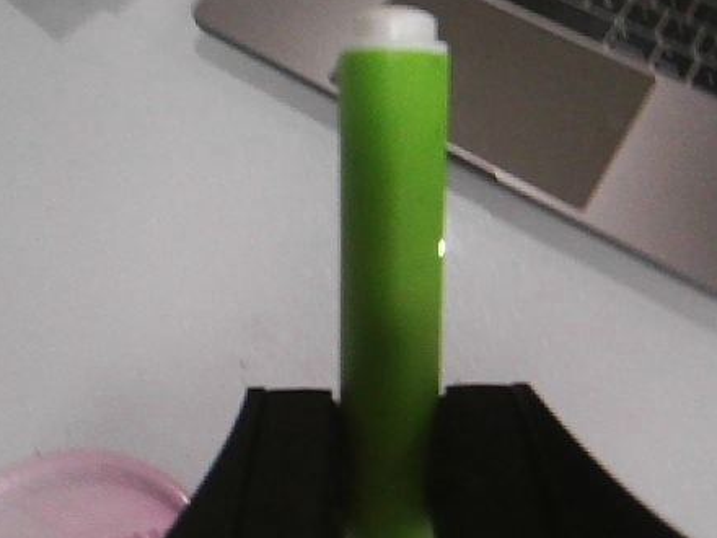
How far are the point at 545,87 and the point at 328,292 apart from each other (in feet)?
0.48

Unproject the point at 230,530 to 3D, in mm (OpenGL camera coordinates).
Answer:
(-13, -27, -84)

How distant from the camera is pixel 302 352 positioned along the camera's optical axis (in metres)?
0.34

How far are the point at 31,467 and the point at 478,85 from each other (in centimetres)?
26.2

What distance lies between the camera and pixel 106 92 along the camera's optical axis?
0.40 metres

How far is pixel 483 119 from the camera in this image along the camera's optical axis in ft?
1.24

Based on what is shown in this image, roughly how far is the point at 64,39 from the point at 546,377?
0.970ft

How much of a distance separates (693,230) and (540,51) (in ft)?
0.38

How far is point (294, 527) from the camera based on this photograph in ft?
0.28

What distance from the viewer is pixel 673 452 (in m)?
0.32

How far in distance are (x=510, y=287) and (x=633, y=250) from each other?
0.06 metres

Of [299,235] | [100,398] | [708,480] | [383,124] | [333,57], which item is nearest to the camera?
[383,124]

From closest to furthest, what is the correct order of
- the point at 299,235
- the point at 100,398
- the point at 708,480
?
the point at 708,480
the point at 100,398
the point at 299,235

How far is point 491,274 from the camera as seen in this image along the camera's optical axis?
354 millimetres

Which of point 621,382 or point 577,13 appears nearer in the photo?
point 621,382

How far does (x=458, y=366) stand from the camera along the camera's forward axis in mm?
337

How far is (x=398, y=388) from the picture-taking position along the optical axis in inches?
4.14

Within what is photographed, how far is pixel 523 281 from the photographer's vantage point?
0.35m

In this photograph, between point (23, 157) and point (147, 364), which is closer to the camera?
point (147, 364)

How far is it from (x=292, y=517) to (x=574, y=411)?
0.856 feet

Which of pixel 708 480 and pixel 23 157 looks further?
pixel 23 157

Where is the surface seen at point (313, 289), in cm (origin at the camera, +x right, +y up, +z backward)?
(-2.0, -0.9, -35.4)

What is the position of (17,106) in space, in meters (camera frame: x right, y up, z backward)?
(-0.169, 0.081, -0.401)
